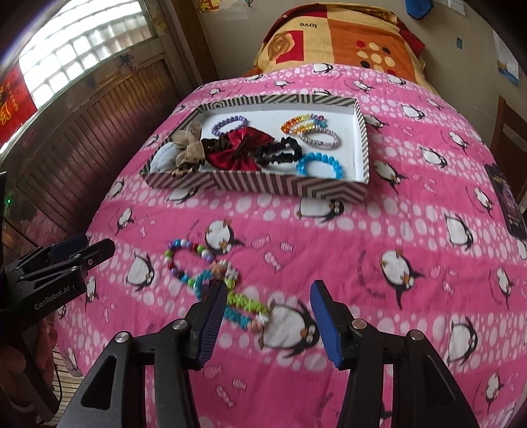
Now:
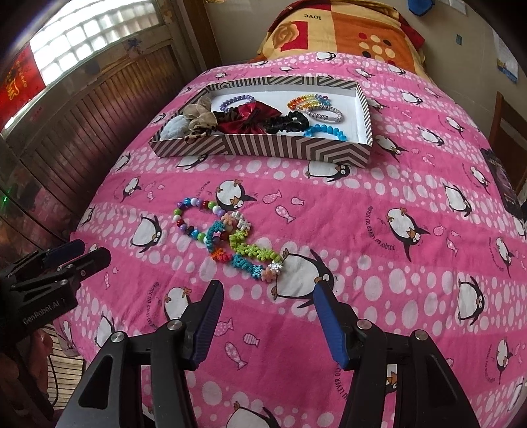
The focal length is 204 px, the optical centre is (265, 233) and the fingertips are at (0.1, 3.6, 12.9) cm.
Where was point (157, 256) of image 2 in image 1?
[151, 297]
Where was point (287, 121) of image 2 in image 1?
[279, 150]
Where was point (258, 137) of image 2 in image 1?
[246, 175]
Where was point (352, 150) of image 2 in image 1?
[346, 187]
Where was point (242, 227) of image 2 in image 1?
[230, 276]
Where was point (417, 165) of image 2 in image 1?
[417, 194]
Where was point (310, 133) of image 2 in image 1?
[303, 164]
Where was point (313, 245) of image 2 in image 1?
[300, 296]
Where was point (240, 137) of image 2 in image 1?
[228, 174]
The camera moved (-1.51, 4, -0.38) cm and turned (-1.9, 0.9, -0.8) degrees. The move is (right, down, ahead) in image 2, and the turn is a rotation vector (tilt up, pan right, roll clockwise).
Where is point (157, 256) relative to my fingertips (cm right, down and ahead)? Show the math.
In image 1: (151, 297)
Lens distortion: too large to triangulate
Estimated depth ≈ 20.2 cm
Right of the camera ≈ -11.9 cm
Down from the camera ≈ 2.6 cm
Offset = (right, down, depth) − fingertips = (-11.9, 2.6, 20.2) − (0.1, 3.6, 12.9) = (-12.0, -1.0, 7.3) cm
Is that point where the fingertips would close? no
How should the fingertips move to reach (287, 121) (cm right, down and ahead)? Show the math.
In image 1: (279, 150)
Lens distortion: too large to triangulate
Estimated depth ≈ 27.3 cm
Right of the camera ≈ 3.3 cm
Down from the camera ≈ -16.8 cm
Offset = (right, down, depth) − fingertips = (3.3, -16.8, 27.3) − (0.1, 3.6, 12.9) = (3.2, -20.4, 14.4) cm
Is that point where the fingertips would close? no
